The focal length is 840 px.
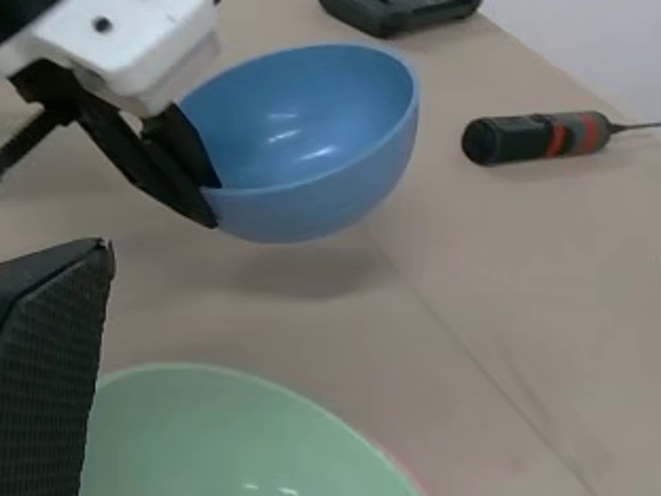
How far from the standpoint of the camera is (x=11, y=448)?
72mm

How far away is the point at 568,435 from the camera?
0.421 meters

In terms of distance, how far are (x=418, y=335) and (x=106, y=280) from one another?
0.352m

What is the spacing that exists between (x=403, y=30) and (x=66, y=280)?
723mm

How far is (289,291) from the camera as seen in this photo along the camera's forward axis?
437 mm

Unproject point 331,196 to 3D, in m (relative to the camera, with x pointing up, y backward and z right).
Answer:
(0.024, -0.378, 0.000)

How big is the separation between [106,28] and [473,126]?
37.2cm

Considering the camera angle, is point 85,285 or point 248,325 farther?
point 248,325

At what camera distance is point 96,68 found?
0.961 ft

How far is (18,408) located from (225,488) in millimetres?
252

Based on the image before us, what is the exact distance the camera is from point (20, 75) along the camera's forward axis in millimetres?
324

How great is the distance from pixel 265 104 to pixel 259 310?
109mm

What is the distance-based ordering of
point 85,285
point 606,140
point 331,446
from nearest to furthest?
1. point 85,285
2. point 331,446
3. point 606,140

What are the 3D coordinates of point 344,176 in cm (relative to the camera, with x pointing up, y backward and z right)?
(3.2, -37.1, 0.6)

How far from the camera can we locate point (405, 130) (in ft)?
1.279

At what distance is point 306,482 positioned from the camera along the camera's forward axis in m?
0.315

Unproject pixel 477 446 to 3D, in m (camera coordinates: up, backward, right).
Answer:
(-0.091, -0.397, 0.068)

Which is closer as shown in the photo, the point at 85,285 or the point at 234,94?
the point at 85,285

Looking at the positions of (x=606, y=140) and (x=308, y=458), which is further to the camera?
(x=606, y=140)

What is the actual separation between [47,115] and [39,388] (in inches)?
11.81

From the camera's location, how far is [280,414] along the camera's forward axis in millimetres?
317

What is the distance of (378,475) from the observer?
306 mm

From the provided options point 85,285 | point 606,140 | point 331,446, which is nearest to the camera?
point 85,285
